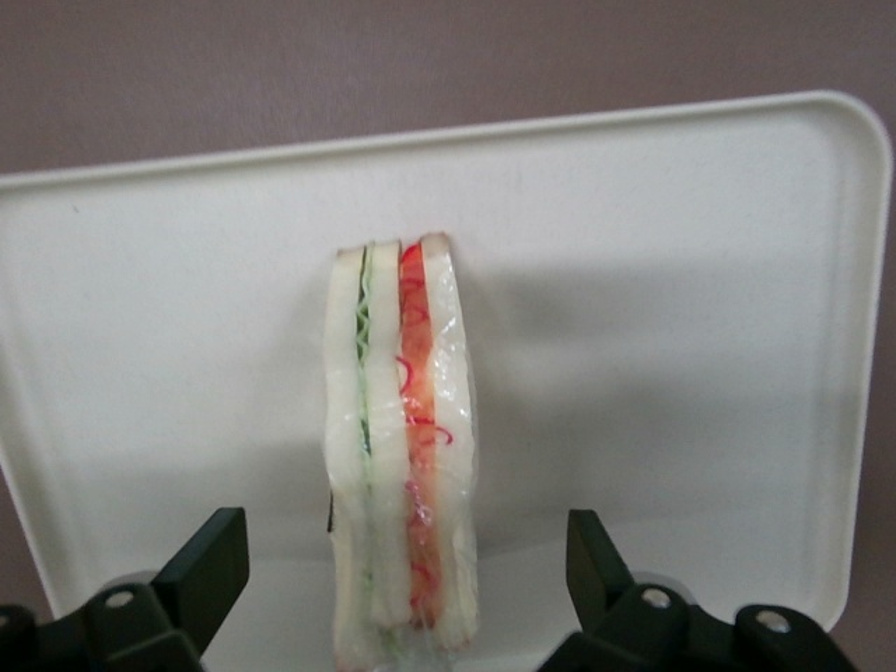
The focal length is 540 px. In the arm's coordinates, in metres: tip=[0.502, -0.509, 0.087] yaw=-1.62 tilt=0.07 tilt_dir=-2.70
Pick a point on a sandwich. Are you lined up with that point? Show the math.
Sandwich: at (402, 448)
Going straight down, the gripper lands at: (412, 502)
Error right in the picture ≈ -0.003 m
Error up in the picture ≈ 0.018 m
Picture right, in the arm's axes = (cos(yaw), sin(yaw)) = (cos(-1.62), sin(-1.62)) = (-0.049, -0.999)
Picture up, in the arm's axes = (-sin(yaw), cos(yaw)) = (0.999, -0.049)
Move = error right * picture right + error up * picture up = -0.003 * (-0.049, -0.999) + 0.018 * (0.999, -0.049) = (0.018, 0.002) m
Target = tip + move = (0.502, -0.509) + (0.018, 0.002) = (0.520, -0.507) m
Distance to move = sqrt(0.018^2 + 0.002^2) = 0.018 m
Lined up (within 0.02 m)? 0.018 < 0.02, so yes
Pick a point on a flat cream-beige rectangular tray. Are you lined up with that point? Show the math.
Flat cream-beige rectangular tray: at (672, 280)
Going straight down, the gripper lands at: (412, 502)
Error right in the picture ≈ 0.110 m
Error up in the picture ≈ 0.060 m
Picture right, in the arm's axes = (cos(yaw), sin(yaw)) = (cos(-1.62), sin(-1.62)) = (-0.049, -0.999)
Picture up, in the arm's axes = (-sin(yaw), cos(yaw)) = (0.999, -0.049)
Move = error right * picture right + error up * picture up = 0.110 * (-0.049, -0.999) + 0.060 * (0.999, -0.049) = (0.055, -0.113) m
Target = tip + move = (0.502, -0.509) + (0.055, -0.113) = (0.557, -0.622) m
Distance to move = sqrt(0.055^2 + (-0.113)^2) = 0.126 m
Lined up (within 0.02 m)? 0.126 >= 0.02, so no
